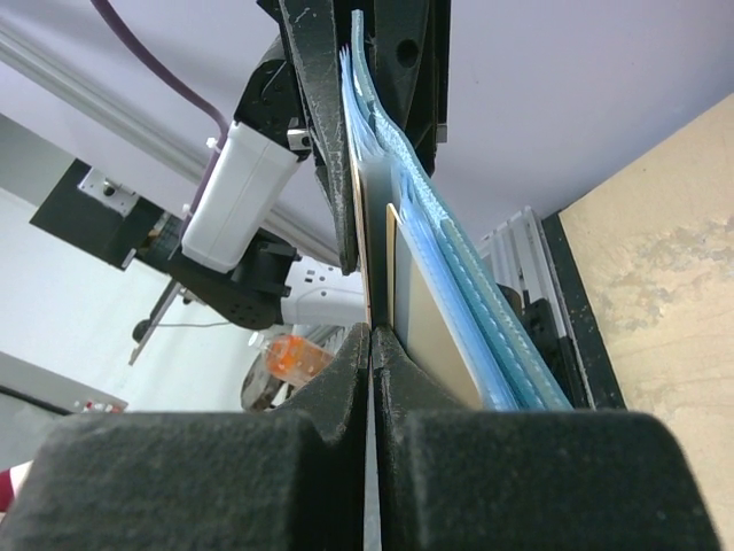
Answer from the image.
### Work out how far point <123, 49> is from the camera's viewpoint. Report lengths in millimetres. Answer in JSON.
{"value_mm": 590}

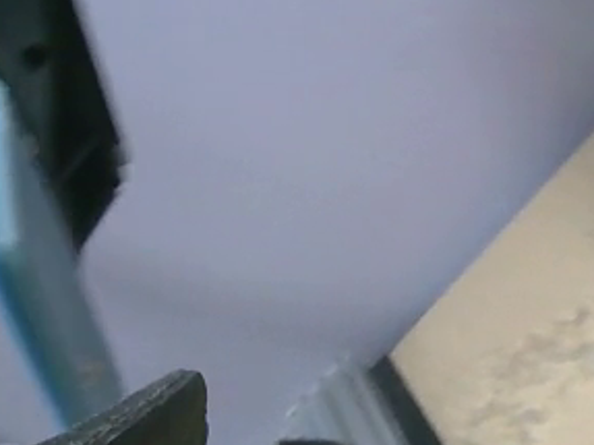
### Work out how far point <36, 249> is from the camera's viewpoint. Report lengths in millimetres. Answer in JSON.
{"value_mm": 181}

